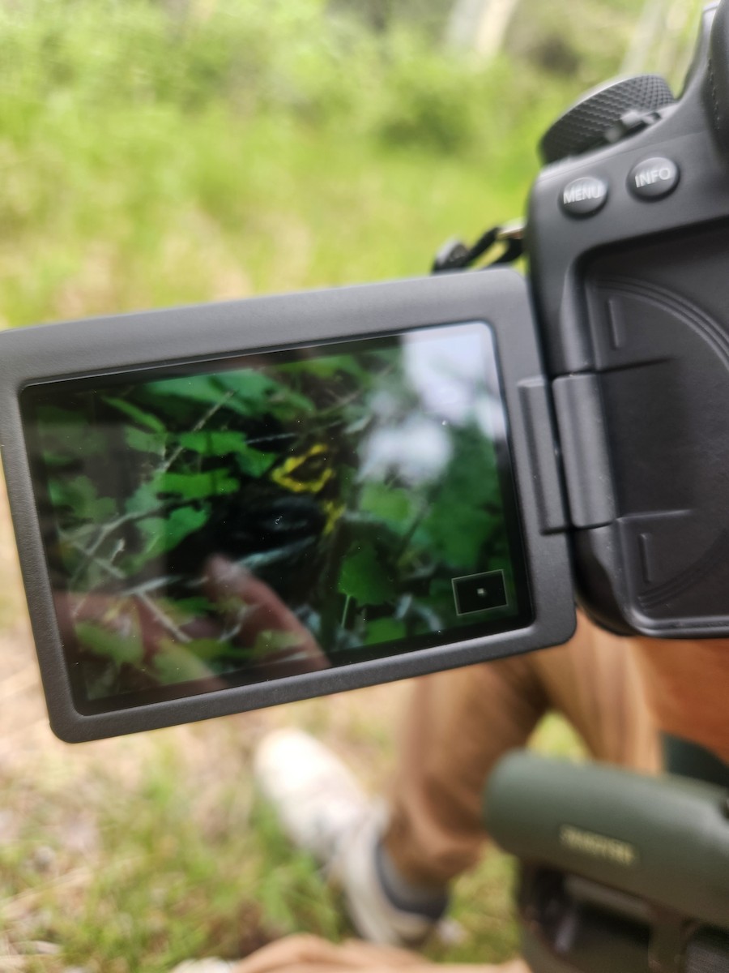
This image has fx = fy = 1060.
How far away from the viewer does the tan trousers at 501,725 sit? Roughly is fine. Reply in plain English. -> 90 centimetres.
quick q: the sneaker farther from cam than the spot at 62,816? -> Yes.
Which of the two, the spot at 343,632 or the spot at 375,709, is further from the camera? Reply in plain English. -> Farther: the spot at 375,709
